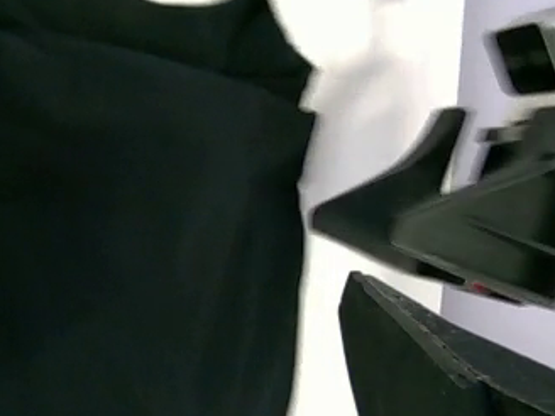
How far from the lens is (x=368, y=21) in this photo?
46.9 centimetres

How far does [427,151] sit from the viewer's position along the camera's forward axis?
36.7 cm

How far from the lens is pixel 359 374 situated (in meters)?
0.14

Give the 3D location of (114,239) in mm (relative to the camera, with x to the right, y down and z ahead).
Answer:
(-65, 12, 257)

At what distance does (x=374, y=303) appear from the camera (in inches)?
4.96

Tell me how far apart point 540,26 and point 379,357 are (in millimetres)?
288

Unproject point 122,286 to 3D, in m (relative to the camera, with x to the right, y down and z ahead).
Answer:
(-0.063, 0.032, 0.266)

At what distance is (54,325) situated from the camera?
0.24 m

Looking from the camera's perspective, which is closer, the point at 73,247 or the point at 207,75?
the point at 73,247

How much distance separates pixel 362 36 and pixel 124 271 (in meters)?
0.28

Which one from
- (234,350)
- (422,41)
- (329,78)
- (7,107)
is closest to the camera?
(7,107)

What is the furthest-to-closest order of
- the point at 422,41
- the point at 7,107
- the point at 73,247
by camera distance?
the point at 422,41
the point at 73,247
the point at 7,107

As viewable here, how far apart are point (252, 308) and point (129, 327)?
0.334 ft

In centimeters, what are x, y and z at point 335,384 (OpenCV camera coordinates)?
(4.3, 13.5, 51.8)

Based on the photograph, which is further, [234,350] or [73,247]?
[234,350]

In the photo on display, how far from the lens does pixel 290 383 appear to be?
427 mm

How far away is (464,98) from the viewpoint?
70.9 centimetres

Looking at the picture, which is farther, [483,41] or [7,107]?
[483,41]

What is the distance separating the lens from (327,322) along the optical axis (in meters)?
0.48

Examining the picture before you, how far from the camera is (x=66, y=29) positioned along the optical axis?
0.23 m

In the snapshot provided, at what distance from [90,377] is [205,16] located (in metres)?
0.17

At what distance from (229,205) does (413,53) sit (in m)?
0.29

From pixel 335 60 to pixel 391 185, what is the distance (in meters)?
0.12
